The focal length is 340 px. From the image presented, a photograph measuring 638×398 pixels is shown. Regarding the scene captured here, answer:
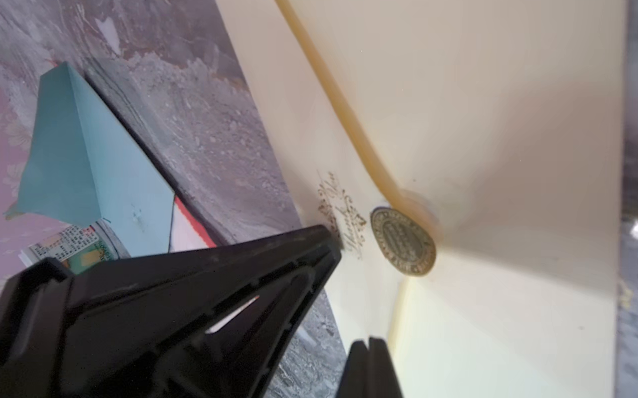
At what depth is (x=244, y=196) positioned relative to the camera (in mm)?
176

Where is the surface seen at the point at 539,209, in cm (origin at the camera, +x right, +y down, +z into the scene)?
(5.4, 0.2, 7.6)

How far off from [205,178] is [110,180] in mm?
164

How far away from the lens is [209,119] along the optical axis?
0.528 ft

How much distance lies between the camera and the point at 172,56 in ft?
0.510

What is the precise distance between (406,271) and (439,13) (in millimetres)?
80

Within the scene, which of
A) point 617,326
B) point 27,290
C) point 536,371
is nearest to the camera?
point 617,326

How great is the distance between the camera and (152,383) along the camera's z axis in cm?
10.2

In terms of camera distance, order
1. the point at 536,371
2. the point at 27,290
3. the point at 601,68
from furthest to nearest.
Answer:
the point at 27,290 > the point at 536,371 > the point at 601,68

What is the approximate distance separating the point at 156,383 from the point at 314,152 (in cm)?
7.7

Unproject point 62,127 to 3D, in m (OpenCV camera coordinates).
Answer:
(-0.185, -0.051, 0.272)

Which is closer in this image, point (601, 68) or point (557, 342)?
point (601, 68)

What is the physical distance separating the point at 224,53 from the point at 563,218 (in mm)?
122

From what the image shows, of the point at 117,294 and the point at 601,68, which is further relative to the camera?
the point at 117,294

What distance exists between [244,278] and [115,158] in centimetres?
21.3

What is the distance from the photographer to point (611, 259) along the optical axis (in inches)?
2.78

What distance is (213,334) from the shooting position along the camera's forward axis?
0.485ft

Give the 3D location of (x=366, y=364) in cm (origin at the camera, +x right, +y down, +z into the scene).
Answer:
(1.2, 3.7, 8.5)

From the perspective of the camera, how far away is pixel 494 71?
0.068 metres

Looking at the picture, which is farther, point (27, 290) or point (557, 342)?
point (27, 290)

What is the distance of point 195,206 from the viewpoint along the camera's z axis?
0.737 feet

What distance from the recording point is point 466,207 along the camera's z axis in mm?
90

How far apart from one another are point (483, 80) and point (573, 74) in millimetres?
18
